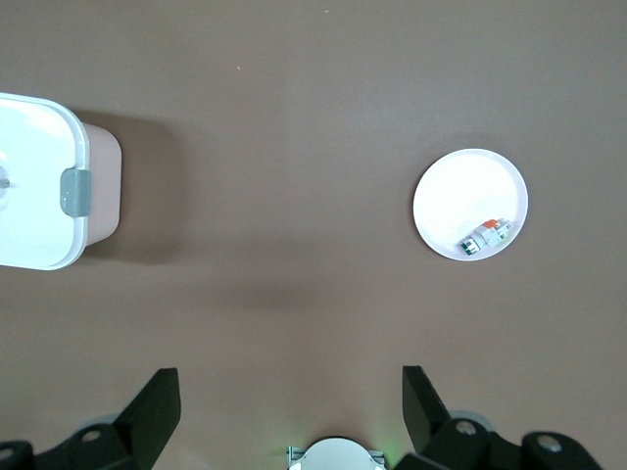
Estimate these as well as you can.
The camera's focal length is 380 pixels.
1. If the white plate @ (473, 186) were used as a stand-in for the size of the grey latch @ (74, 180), would that underestimate or overestimate the size of the grey latch?
overestimate
2. Which border of the image, right or left, is nearer to the white plate @ (473, 186)?
right
3. For the grey latch to come early in a sideways sweep across the picture, which side should the sweep start on, left or right?
left
4. To photograph it on a seamless paper sweep, which of the white plate @ (473, 186) or the grey latch would need the longer sheet?
the white plate
